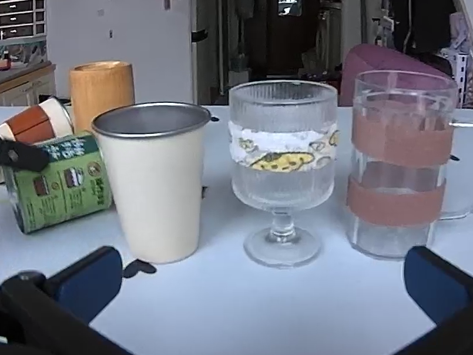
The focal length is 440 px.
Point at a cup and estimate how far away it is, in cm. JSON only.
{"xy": [151, 143], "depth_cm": 26.0}
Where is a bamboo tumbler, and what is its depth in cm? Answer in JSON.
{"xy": [102, 87], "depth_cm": 40.0}
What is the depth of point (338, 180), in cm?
44.3
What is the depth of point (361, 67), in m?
1.308
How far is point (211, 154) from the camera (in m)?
0.516
